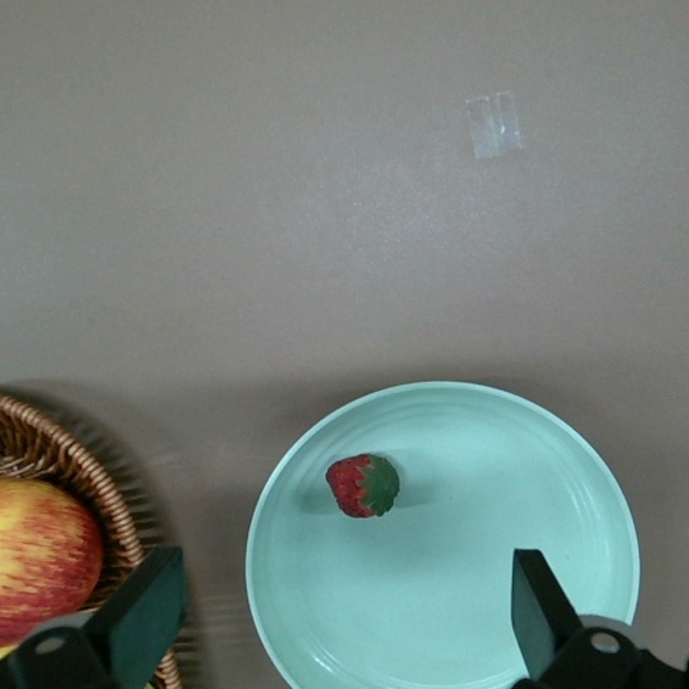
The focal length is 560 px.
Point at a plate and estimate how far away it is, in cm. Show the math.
Location: (481, 603)
Edges: (249, 535), (636, 535)
Size in pixels = 636 - 249 = 387 px
Physical size ≈ 19.1 cm
Depth = focal length * physical size / size in pixels = 560 * 19.1 / 387 = 27.6 cm
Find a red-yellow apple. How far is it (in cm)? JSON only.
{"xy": [7, 560], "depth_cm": 23.6}
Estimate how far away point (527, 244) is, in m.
0.284
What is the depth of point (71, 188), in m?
0.292
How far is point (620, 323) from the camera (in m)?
0.286
